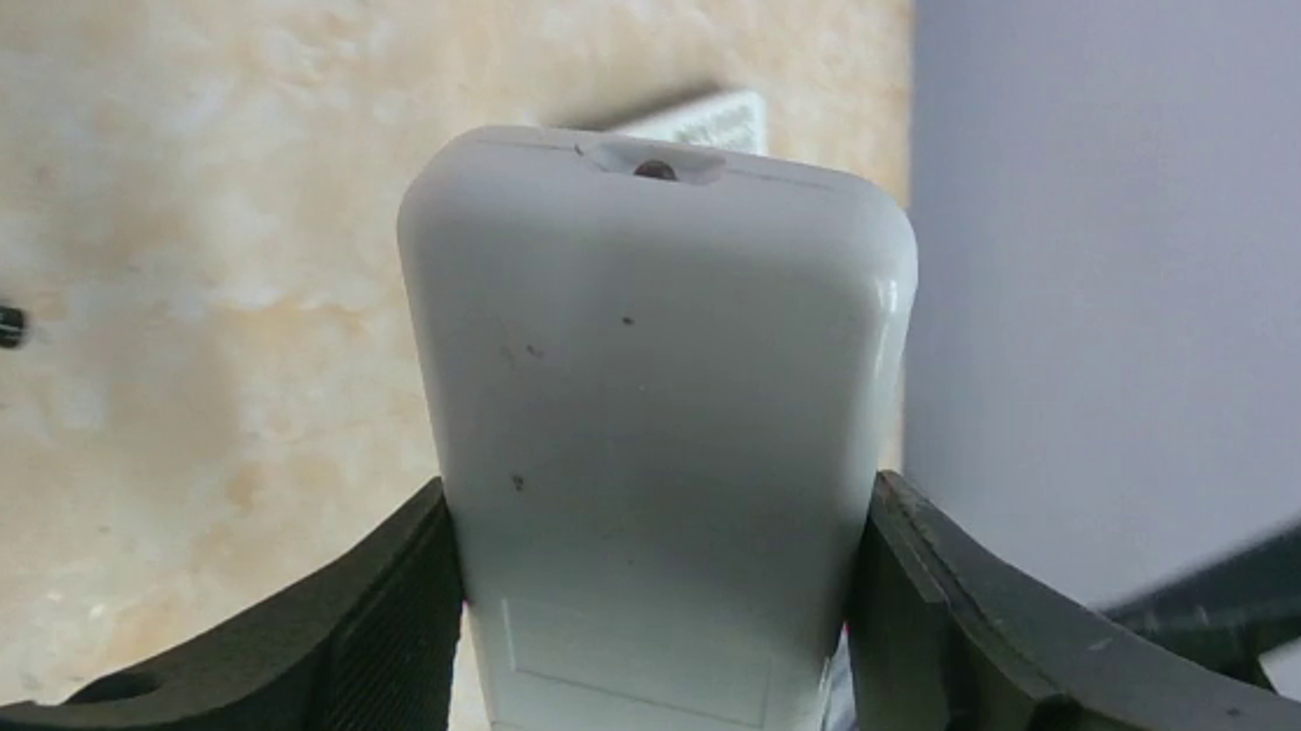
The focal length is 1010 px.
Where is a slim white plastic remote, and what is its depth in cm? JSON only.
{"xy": [664, 288], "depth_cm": 10.0}
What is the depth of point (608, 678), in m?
0.142
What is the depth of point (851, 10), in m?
0.592
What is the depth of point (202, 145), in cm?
27.5
